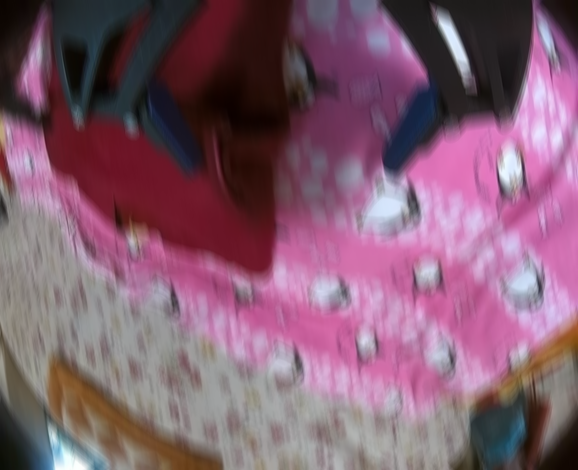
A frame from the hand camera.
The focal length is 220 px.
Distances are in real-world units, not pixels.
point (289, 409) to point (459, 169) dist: 37.3 cm
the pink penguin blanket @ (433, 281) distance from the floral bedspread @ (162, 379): 39.5 cm
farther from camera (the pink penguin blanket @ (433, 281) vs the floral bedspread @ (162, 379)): the floral bedspread
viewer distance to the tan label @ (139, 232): 25.2 cm
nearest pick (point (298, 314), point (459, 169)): point (459, 169)
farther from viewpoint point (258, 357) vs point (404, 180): point (258, 357)
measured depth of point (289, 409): 26.6 cm
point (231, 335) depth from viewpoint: 25.8 cm
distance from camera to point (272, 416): 25.9 cm
